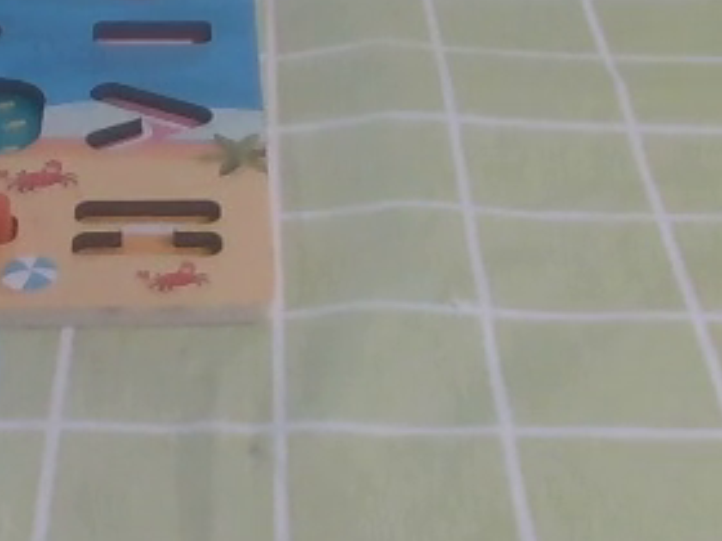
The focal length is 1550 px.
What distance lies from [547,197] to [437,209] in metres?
0.028

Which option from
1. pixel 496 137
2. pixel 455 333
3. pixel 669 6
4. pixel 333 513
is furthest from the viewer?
pixel 669 6

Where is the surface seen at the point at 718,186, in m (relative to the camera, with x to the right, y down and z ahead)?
(0.086, -0.020, 0.393)

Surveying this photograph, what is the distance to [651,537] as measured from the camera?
0.973ft

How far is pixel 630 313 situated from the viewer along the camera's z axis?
35.1 centimetres

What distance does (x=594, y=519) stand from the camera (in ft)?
0.982

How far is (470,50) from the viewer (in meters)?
0.442

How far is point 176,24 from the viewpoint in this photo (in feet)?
1.432

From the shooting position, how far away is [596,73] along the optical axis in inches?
17.10

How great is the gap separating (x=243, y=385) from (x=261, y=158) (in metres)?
0.081

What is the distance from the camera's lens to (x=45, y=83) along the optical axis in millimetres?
409

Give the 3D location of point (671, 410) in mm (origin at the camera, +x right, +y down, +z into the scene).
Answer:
(63, 29, 326)

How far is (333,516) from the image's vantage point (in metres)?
0.295

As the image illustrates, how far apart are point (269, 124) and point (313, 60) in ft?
0.114

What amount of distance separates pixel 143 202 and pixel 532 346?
0.323 feet

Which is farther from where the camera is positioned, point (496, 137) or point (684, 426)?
point (496, 137)

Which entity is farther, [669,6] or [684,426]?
[669,6]

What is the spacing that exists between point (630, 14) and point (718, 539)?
0.672 ft

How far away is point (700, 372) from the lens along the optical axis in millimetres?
336

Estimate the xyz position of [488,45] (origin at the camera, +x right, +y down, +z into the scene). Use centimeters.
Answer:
(3.5, -6.2, 44.3)

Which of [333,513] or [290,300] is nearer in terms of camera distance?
[333,513]

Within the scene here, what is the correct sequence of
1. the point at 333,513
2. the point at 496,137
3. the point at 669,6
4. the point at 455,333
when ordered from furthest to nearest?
the point at 669,6
the point at 496,137
the point at 455,333
the point at 333,513
